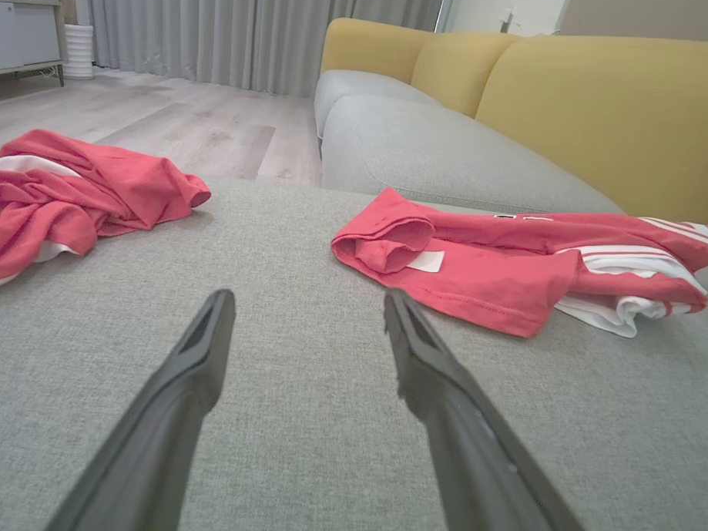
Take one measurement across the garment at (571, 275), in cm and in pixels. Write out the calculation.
Actual span ≈ 26.5 cm
Endpoints: (332, 249), (704, 290)
Span in the image = sqrt((704 - 332)^2 + (290 - 249)^2) = 374 px
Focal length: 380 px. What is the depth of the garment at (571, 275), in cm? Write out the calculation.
Distance = focal length * actual span / span in the image = 380 * 26.5 / 374 = 26.9 cm
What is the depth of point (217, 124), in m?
2.17
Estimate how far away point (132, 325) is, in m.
0.22
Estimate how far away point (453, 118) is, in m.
1.22
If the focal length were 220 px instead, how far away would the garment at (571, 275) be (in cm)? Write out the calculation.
Distance = focal length * actual span / span in the image = 220 * 26.5 / 374 = 15.6 cm
